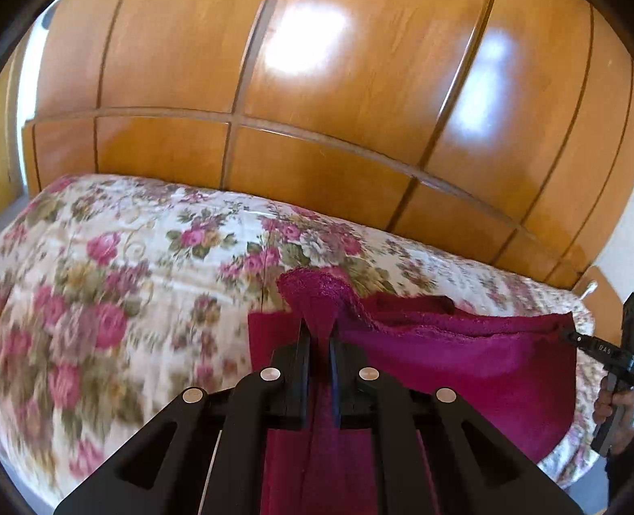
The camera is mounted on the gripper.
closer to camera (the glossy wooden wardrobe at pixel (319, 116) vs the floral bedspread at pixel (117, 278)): The floral bedspread
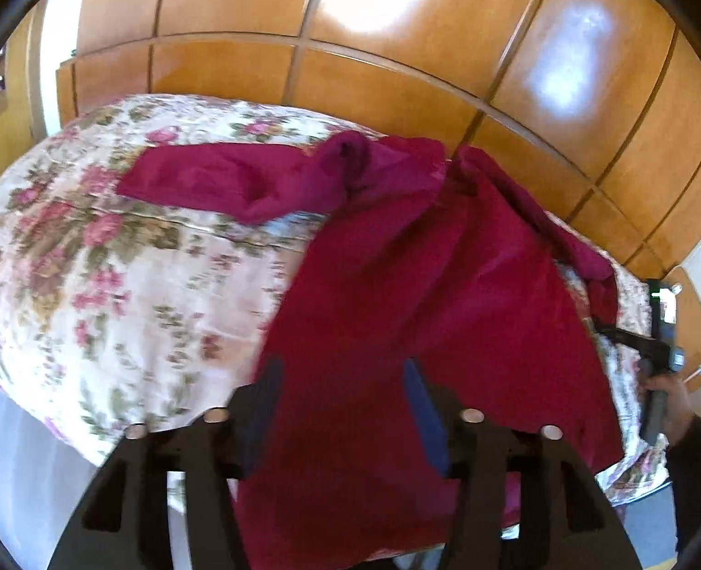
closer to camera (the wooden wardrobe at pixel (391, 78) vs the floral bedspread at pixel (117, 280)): The floral bedspread
